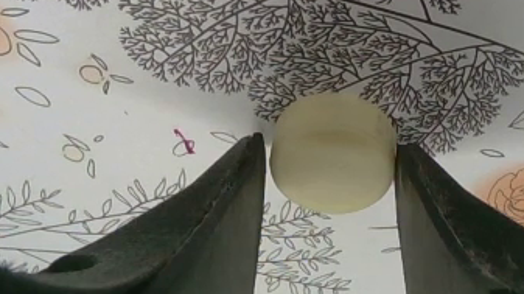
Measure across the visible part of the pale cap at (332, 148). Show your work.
Actual size ≈ 2.8 cm
Endpoints: (327, 214), (338, 94)
Size in the image = √((338 - 327)² + (214 - 94)²) = 121 px
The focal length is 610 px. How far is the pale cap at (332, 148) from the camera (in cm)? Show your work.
Distance = focal length × actual size / size in the image = 610 × 2.8 / 121 = 14.1 cm
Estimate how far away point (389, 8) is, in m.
0.129
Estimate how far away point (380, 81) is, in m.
0.141
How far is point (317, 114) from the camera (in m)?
0.139
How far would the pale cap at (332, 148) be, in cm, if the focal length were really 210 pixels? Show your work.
Distance = focal length × actual size / size in the image = 210 × 2.8 / 121 = 4.9 cm
